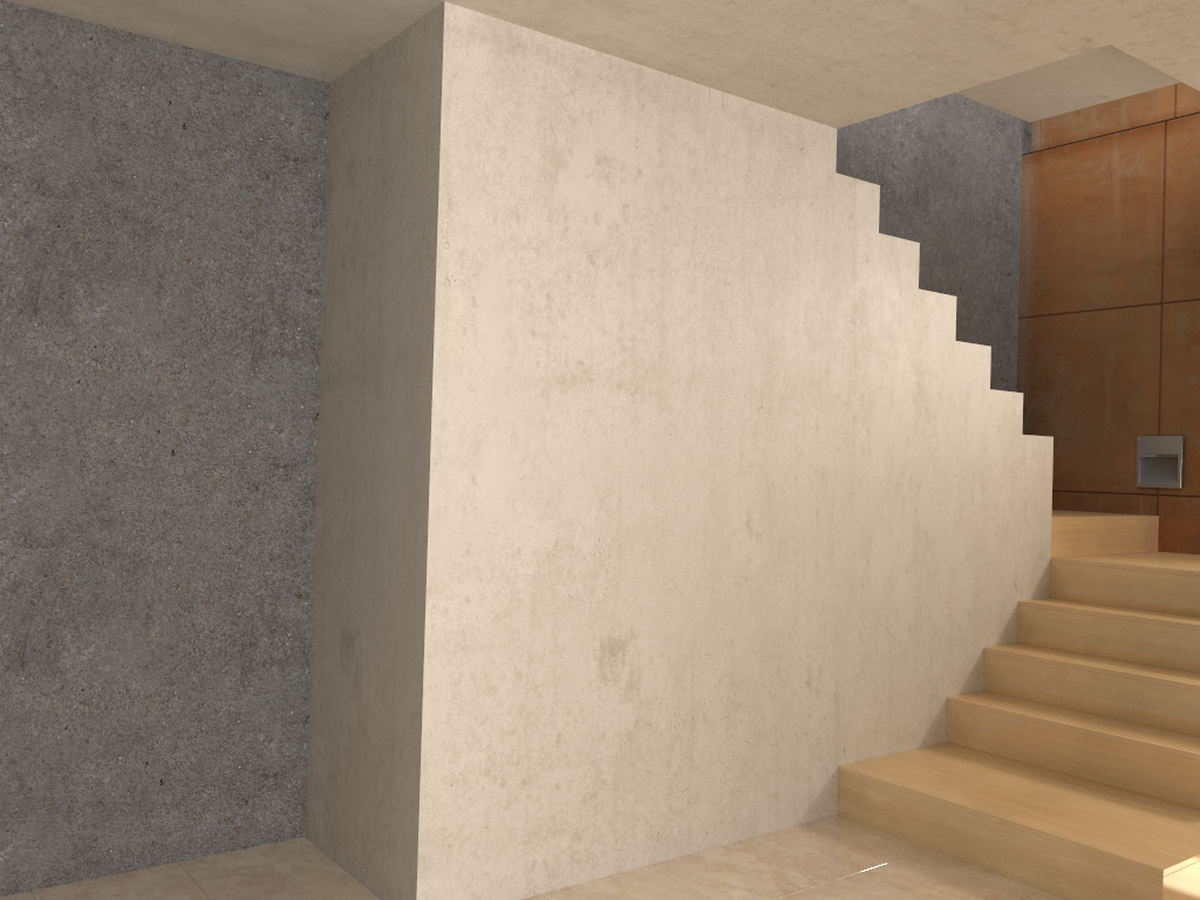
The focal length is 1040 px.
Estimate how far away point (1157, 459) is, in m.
5.220
